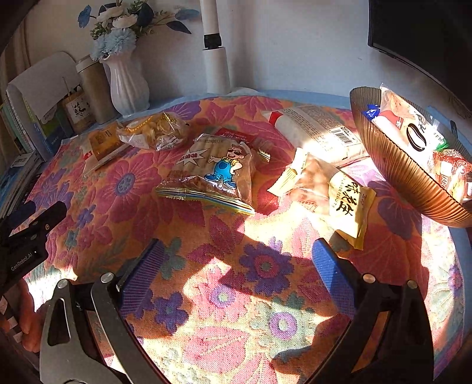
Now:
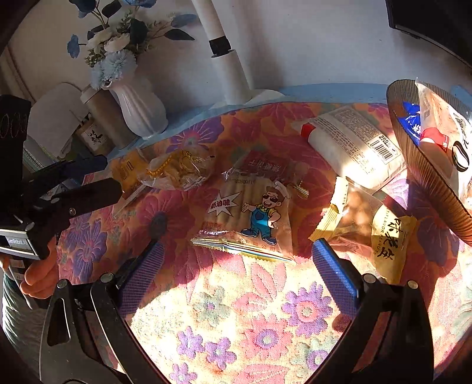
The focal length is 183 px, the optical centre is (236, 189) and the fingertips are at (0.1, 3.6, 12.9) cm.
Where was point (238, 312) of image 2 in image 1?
[193, 264]
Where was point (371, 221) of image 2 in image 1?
[328, 181]
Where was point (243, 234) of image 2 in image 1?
[206, 179]
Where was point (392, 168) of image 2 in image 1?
[351, 151]
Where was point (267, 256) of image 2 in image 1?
[226, 204]
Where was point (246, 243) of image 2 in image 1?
[208, 189]
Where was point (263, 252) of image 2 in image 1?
[223, 201]
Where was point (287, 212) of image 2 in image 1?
[249, 166]
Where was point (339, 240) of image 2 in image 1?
[298, 192]
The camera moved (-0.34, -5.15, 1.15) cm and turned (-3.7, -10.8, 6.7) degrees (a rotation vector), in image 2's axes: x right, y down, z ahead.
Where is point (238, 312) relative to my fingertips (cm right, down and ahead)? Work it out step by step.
Match in image 1: (193, 264)
Lens distortion: too large to triangulate
Depth by eye ≈ 12.8 cm
Right of the camera ≈ 0.2 cm
Down from the camera ≈ 10.3 cm
From the fingertips = (right, down, depth) - fingertips = (0.2, 10.3, 12.8) - (0.1, 3.6, 12.9) = (0.1, 6.7, -0.1) cm
Between the fingers? no
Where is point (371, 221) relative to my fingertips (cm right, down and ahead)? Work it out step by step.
Match in image 1: (328, 181)
Lens distortion: too large to triangulate
Depth by eye ≈ 11.1 cm
Right of the camera ≈ 10.5 cm
Down from the camera ≈ 2.4 cm
From the fingertips = (right, down, depth) - fingertips = (10.5, 2.4, 11.1) - (0.1, 3.6, 12.9) = (10.4, -1.2, -1.8) cm
Between the fingers? no
